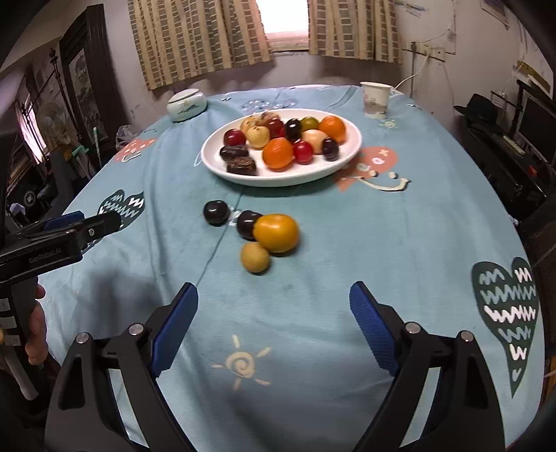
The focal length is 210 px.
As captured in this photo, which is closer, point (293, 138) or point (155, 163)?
point (293, 138)

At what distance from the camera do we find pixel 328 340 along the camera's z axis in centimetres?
14.4

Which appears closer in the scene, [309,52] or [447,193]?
[447,193]

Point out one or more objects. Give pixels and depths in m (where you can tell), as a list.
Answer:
- paper cup (374, 97): 0.367 m
- teal patterned cloth (400, 243): 0.190 m
- small yellow fruit (254, 257): 0.184 m
- lidded ceramic jar (186, 104): 0.541 m
- white oval plate (222, 166)

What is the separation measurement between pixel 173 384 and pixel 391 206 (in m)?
0.286

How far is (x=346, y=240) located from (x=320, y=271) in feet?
0.142

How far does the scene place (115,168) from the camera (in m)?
0.428

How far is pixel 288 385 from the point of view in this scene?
0.125m

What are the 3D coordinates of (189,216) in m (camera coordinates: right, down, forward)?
(-0.112, -0.014, 0.263)

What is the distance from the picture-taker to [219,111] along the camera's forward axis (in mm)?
554

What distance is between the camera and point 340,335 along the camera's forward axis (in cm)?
14.5

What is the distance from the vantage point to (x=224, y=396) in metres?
0.121

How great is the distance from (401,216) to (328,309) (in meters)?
0.137

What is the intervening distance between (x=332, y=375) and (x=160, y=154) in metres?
0.499

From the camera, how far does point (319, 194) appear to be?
0.832ft

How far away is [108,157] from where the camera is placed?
128.6 centimetres

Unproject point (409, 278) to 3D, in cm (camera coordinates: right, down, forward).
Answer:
(12.1, 4.7, 16.3)

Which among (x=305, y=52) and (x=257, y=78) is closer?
(x=305, y=52)
